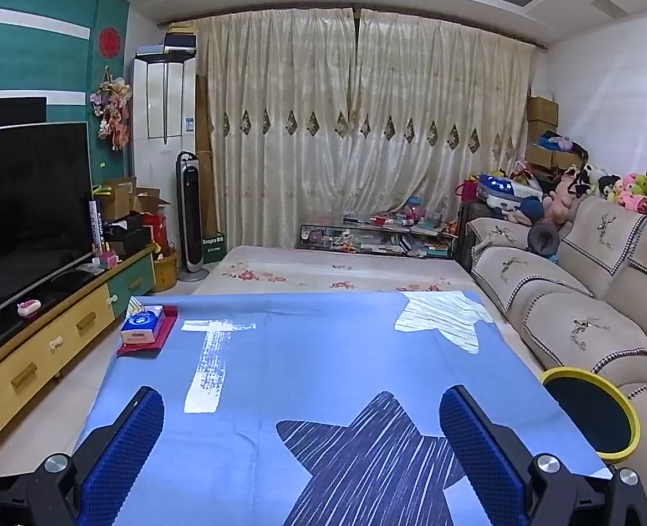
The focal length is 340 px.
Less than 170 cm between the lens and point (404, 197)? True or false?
false
